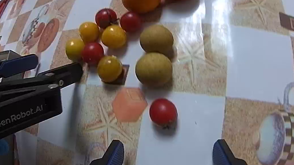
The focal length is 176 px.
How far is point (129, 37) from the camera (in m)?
0.156
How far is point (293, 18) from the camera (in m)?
0.129
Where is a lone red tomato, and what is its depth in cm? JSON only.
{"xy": [162, 111], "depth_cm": 12.0}
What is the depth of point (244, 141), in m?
0.120
